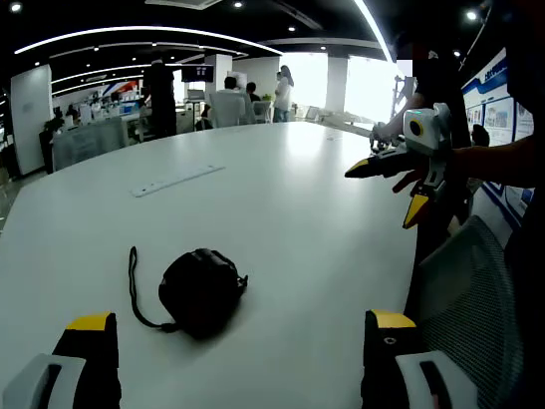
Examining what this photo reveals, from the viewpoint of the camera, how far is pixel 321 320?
0.747 feet

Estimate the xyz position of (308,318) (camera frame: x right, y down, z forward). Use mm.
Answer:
(47, 138, 230)

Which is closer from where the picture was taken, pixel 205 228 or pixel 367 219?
pixel 205 228

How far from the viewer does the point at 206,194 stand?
47.5cm

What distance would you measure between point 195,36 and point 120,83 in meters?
2.688

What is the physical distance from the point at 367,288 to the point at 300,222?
0.185 m

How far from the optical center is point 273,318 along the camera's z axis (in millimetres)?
226

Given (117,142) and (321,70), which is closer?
(117,142)

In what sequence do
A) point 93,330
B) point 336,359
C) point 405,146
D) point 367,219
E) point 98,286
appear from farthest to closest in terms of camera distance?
point 367,219
point 405,146
point 98,286
point 336,359
point 93,330

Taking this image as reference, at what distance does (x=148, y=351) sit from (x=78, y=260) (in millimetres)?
219

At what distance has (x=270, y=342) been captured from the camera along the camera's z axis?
0.647 feet

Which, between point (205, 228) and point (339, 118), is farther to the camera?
point (339, 118)

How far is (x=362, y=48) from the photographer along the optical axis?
4.097 meters

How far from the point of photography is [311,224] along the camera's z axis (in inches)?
16.08

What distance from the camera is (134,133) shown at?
297.4 cm

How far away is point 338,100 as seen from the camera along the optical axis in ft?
16.447

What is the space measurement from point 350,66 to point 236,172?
18.822ft

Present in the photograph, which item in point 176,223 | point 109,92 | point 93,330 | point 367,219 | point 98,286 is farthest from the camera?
point 109,92

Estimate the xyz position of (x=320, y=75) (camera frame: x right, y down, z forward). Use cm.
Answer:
(143.8, -365.3, 510.2)

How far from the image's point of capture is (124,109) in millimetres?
4159

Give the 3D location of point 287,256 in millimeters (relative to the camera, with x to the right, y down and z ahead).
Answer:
(24, 82, 324)

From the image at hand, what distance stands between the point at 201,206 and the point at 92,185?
1.330ft

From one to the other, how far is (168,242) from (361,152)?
107.7cm
